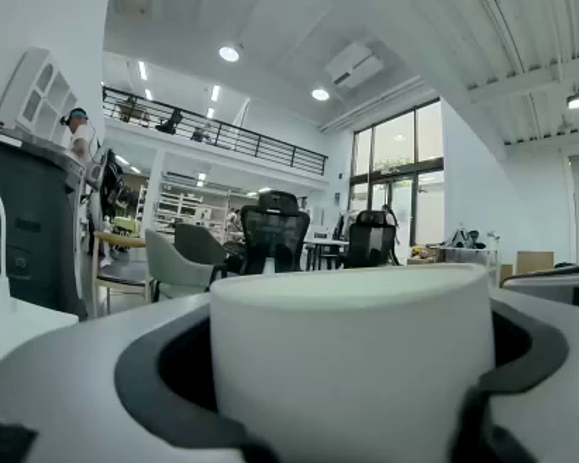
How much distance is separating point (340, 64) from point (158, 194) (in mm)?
5905

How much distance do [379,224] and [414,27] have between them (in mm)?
1815

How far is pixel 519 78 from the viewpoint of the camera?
0.91 metres

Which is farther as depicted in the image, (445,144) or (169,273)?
(445,144)

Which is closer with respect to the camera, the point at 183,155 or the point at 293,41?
the point at 293,41

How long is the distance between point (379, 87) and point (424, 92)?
1354mm

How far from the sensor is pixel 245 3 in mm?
3321

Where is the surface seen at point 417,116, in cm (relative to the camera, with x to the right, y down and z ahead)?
(311.8, -286.3, 413.0)

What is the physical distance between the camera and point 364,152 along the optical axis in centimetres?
588.6

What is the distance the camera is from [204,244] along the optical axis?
153.9 cm

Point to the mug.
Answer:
(350, 372)

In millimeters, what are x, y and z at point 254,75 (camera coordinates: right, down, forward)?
(-1354, -4623, 5585)

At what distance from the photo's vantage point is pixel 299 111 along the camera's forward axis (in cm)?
645.4

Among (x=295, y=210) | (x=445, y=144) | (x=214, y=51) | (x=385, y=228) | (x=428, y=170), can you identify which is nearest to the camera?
(x=295, y=210)

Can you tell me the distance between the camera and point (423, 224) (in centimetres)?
405.4

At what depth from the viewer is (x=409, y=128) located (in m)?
4.39

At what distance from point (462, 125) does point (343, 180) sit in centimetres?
386.3

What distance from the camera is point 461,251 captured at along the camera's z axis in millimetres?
2847
